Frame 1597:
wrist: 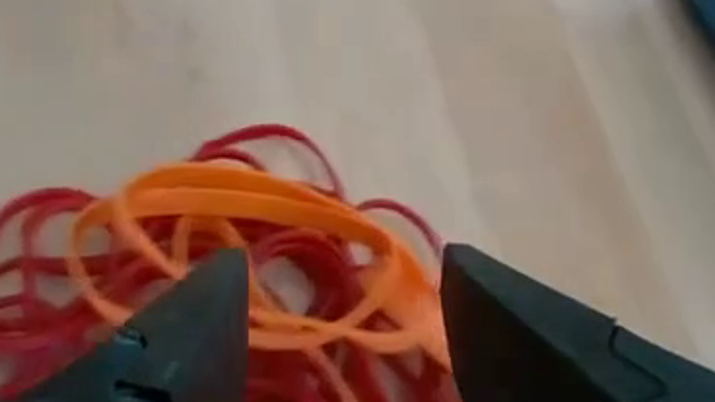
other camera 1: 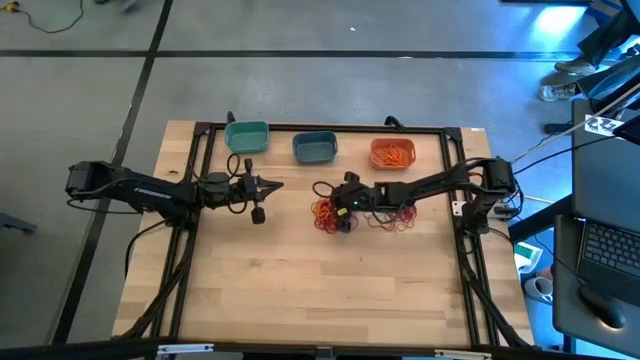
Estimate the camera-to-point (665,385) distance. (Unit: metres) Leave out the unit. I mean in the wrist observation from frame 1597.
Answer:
0.067
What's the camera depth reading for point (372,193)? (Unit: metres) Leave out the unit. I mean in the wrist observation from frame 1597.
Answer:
0.178
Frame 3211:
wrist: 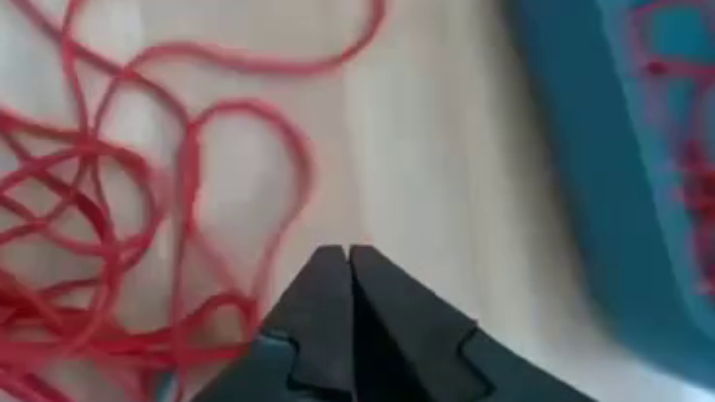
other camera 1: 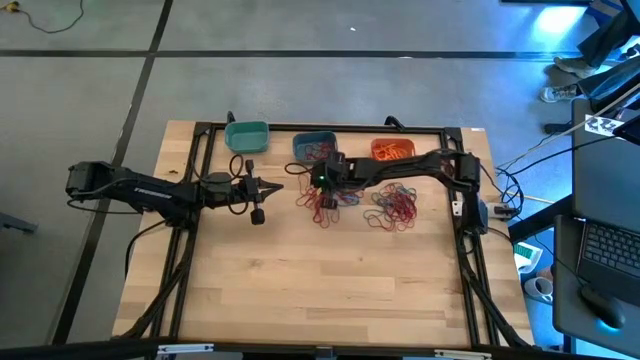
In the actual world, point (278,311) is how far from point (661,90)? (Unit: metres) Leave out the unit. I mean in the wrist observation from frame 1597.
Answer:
0.151
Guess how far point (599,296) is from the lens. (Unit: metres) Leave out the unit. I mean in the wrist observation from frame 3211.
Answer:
0.184
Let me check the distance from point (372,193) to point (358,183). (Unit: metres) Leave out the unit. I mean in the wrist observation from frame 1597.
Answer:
0.005
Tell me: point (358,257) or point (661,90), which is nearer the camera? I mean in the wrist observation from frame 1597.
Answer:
point (358,257)
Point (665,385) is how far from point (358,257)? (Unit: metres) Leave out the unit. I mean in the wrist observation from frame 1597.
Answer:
0.100
